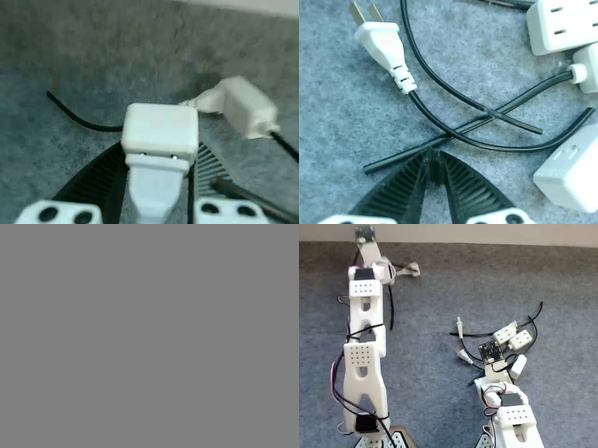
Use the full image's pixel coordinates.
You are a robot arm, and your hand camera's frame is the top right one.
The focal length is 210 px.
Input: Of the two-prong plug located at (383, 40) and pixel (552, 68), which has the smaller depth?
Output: Should be the two-prong plug located at (383, 40).
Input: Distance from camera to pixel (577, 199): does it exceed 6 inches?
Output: No
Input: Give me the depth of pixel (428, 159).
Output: Around 10.6 centimetres.
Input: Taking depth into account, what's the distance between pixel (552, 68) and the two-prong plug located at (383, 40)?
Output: 10.1 centimetres or so.
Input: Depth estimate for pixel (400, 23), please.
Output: Its depth is about 12.5 centimetres.
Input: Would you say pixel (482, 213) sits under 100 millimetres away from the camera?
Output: Yes
